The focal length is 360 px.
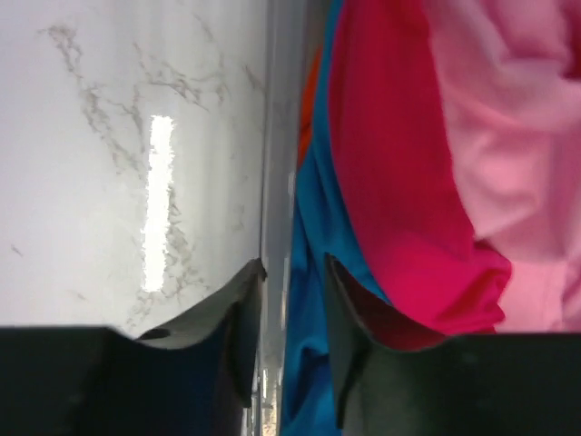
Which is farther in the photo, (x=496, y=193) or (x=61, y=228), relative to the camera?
(x=496, y=193)

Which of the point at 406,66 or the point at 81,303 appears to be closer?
the point at 406,66

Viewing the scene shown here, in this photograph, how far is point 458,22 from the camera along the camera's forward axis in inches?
7.87

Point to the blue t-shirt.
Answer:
(313, 209)

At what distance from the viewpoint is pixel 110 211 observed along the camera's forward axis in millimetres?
218

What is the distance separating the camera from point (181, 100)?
0.202 m

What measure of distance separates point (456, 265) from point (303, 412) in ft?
0.373

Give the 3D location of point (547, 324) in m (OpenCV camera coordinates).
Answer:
(0.194, 0.081, 0.271)

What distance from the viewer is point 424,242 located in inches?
7.26

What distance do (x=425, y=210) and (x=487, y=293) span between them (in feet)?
0.250

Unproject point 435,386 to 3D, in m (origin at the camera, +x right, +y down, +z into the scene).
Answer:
(0.014, 0.017, 0.036)

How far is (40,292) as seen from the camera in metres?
0.228

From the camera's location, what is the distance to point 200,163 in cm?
21.8

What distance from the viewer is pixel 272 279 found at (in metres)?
0.255

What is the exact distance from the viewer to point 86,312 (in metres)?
0.240

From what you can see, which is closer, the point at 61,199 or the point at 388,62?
the point at 388,62

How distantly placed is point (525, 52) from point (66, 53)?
260 millimetres
